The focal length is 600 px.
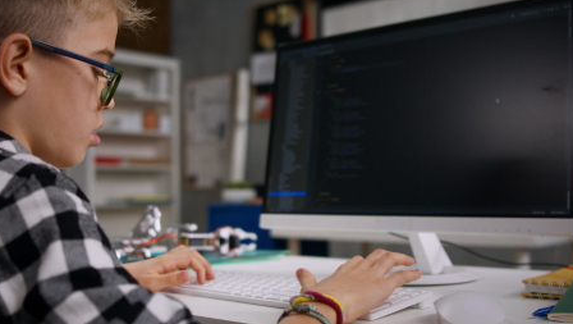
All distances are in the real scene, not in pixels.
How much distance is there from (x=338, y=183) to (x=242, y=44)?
3943 mm

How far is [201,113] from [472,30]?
4205 mm

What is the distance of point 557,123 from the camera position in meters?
0.93

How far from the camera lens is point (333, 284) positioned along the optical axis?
757 millimetres

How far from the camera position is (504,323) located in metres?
0.74

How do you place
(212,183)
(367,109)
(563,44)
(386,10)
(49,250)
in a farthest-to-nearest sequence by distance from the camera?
(212,183) → (386,10) → (367,109) → (563,44) → (49,250)

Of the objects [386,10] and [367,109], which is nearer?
[367,109]

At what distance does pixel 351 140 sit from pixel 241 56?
3.89m

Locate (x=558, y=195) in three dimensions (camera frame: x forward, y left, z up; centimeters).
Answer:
(92, -41, -5)

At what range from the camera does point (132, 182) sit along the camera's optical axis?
516 cm

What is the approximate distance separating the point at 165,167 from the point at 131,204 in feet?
1.82

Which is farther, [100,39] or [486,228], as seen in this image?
[486,228]

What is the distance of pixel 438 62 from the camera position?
105 cm

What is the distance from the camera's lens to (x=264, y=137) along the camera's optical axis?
187 inches

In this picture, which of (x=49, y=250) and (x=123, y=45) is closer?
(x=49, y=250)

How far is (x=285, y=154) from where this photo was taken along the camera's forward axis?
1.21m

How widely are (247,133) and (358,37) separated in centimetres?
375

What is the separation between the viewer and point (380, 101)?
1098 mm

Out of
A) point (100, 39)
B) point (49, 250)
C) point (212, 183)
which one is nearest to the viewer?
point (49, 250)

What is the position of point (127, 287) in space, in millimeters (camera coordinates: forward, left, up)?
(558, 147, -116)

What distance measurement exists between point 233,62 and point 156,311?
4.50m

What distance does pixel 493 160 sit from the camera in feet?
3.20

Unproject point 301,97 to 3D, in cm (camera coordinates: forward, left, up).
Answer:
(120, -3, 13)
